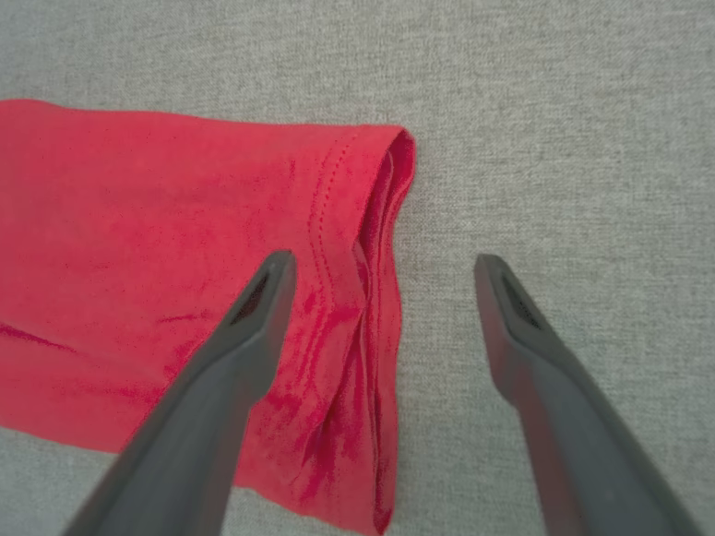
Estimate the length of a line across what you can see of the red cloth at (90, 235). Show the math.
Physical size ≈ 13.7 cm
Edge pixels: (71, 444), (102, 112)
Size in pixels = √((102 − 71)² + (444 − 112)²) = 333 px
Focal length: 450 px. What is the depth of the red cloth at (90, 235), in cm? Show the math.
Depth = focal length × physical size ÷ size in pixels = 450 × 13.7 ÷ 333 = 18.5 cm
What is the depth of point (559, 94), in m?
0.141
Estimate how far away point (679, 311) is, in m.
0.126
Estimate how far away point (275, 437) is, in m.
0.150
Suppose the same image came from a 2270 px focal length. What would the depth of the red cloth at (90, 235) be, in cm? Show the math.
Depth = focal length × physical size ÷ size in pixels = 2270 × 13.7 ÷ 333 = 93.4 cm
